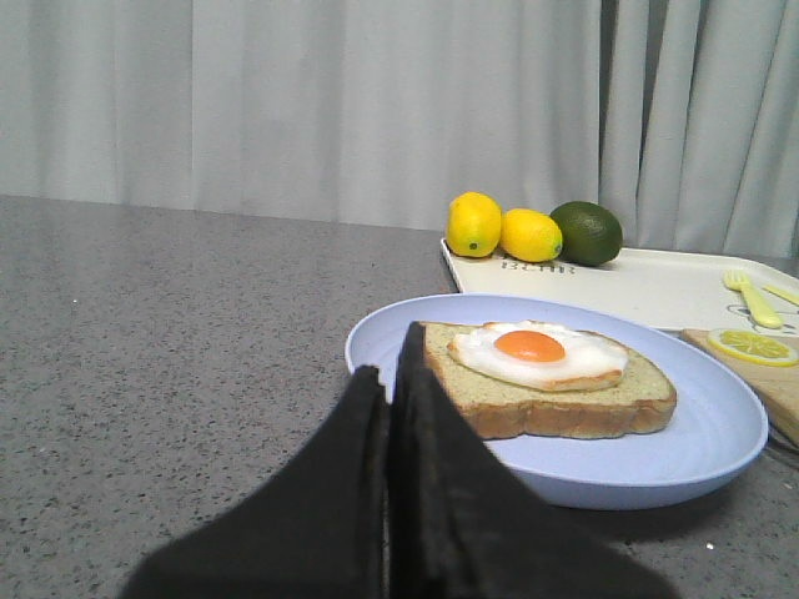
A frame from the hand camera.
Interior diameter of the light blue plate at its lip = 22cm
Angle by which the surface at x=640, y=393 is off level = 2°
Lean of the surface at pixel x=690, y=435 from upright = 78°
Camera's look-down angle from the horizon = 19°
